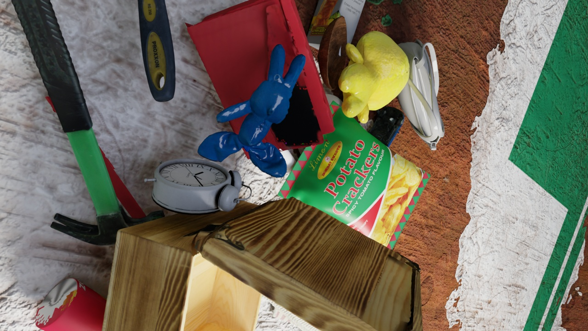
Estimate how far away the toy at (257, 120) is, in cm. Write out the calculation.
Edge pixels: (282, 46), (251, 162)
Physical span: about 14.9 cm
Span in pixels = sqrt((282 - 251)^2 + (162 - 46)^2) = 120 px
Focal length: about 420 px
Distance = focal length * physical span / span in pixels = 420 * 14.9 / 120 = 52.1 cm
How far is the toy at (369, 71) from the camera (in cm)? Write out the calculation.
Edge pixels: (367, 33), (366, 122)
Physical span: about 14.9 cm
Span in pixels = sqrt((367 - 366)^2 + (122 - 33)^2) = 89 px
Distance = focal length * physical span / span in pixels = 420 * 14.9 / 89 = 70.3 cm
